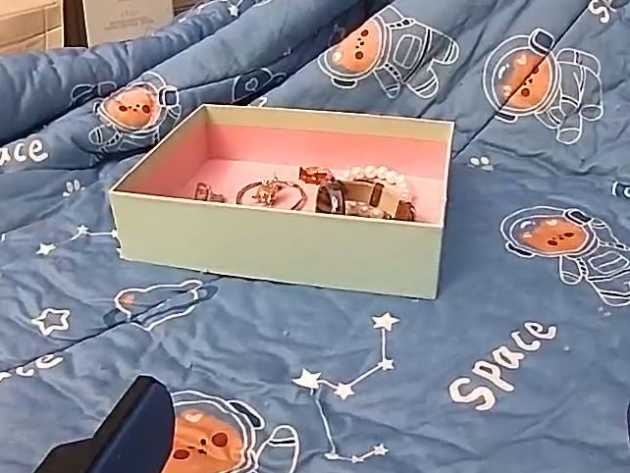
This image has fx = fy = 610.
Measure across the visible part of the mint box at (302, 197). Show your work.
Real span ≈ 22.2 cm
Opposite edges: (120, 179), (444, 211)
Span in pixels = √((444 − 120)² + (211 − 179)²) = 326 px
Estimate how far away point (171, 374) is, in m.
0.272
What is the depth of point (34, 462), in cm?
20.7
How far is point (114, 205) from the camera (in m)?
0.338
